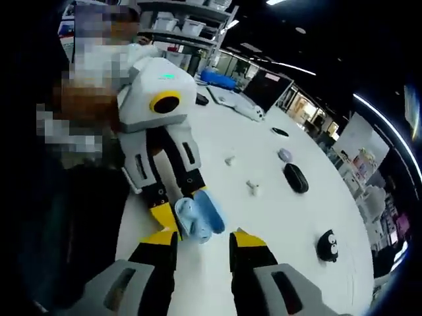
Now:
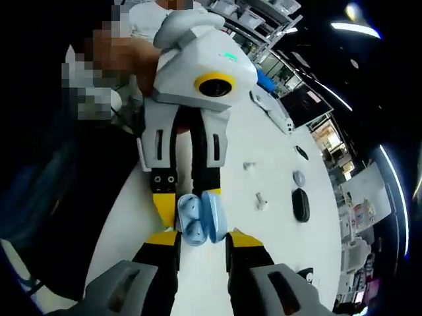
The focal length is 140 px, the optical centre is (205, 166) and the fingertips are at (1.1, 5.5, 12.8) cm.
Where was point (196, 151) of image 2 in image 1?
[173, 161]
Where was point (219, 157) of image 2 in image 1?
[194, 159]
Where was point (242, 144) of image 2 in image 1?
[218, 144]
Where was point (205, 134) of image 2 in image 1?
[175, 145]
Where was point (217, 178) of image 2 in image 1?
[199, 178]
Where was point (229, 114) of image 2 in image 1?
[188, 122]
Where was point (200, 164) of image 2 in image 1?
[180, 171]
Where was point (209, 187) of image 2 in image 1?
[196, 188]
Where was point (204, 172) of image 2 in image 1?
[186, 177]
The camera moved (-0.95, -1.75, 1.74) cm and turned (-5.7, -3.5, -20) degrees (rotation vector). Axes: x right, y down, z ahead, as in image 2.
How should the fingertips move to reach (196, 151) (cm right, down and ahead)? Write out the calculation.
In image 1: (173, 161)
Lens distortion: small
Corrected for the turn = (173, 161) rotated by (5.7, 3.5, 20) degrees = (187, 138)
Parallax in y = 138 − 151 = -13 px
Pixels from centre = 138 − 166 = -28 px
Depth = (focal length × move down − pixels from centre × move ahead) / parallax = (140 × (-1.75) − (-28) × 1.74) / (-13) = (-245 − (-48.72)) / (-13) = -196.28 / (-13) = 15.1 cm
Right of the camera ≈ -1.1 cm
Down from the camera ≈ -1.7 cm
Offset = (right, down, depth) − fingertips = (-1.1, -1.7, 15.1) − (1.1, 5.5, 12.8) = (-2.2, -7.2, 2.3) cm
Between the fingers? no
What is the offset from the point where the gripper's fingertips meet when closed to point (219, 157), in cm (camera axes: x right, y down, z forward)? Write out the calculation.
In image 1: (194, 159)
Lens distortion: small
Corrected for the turn = (194, 159) rotated by (5.7, 3.5, 20) degrees = (208, 143)
Parallax in y = 143 − 157 = -14 px
Pixels from centre = 143 − 166 = -23 px
Depth = (focal length × move down − pixels from centre × move ahead) / parallax = (140 × (-1.75) − (-23) × 1.74) / (-14) = (-245 − (-40.02)) / (-14) = -204.98 / (-14) = 14.6 cm
Right of the camera = (x − centre x) × depth / focal length = (219 − 205) × 14.6 / 140 = 1.5 cm
Down from the camera = (y − centre y) × depth / focal length = (157 − 166) × 14.6 / 140 = -0.9 cm
Offset = (right, down, depth) − fingertips = (1.5, -0.9, 14.6) − (1.1, 5.5, 12.8) = (0.4, -6.4, 1.8) cm
Between the fingers? no
